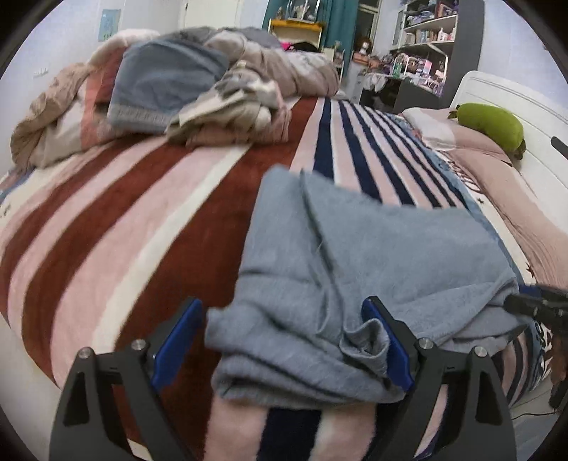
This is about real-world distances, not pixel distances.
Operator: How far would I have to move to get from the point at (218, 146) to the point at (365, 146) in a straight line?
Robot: 34.3 cm
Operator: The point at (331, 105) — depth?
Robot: 83.5 cm
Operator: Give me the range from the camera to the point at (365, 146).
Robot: 46.3 cm
